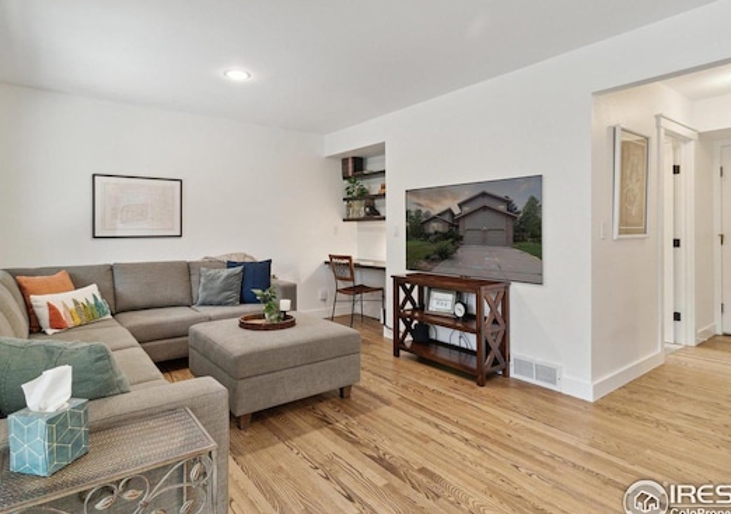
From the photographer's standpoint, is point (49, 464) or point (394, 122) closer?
point (49, 464)

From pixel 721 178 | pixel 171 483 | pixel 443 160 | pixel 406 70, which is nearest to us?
pixel 171 483

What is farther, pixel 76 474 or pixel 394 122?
pixel 394 122

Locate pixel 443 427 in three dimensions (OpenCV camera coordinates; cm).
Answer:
(45, 100, 251)

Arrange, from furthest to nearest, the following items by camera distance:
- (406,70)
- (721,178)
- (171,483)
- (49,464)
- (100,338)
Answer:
(721,178) → (406,70) → (100,338) → (171,483) → (49,464)

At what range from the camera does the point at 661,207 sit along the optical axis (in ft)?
11.8

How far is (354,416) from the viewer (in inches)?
104

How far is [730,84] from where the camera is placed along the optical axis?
365 centimetres

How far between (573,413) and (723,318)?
3263 mm

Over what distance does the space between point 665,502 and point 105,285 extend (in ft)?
13.4

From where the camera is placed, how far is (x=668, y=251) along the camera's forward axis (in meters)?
4.41

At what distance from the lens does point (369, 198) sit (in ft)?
17.4

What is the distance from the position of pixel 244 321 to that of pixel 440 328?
73.8 inches

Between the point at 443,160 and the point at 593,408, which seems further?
the point at 443,160

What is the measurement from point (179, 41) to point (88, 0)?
57cm

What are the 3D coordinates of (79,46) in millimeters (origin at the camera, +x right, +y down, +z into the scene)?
(-1894, -1388, 2700)

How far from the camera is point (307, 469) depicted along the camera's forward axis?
2035 millimetres

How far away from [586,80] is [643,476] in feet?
7.70

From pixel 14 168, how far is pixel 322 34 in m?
2.94

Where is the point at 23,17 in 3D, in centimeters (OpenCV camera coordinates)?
(-196, -137, 232)

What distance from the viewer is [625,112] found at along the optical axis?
3183 millimetres

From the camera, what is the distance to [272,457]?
214 centimetres

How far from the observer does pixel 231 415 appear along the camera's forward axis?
2540 millimetres
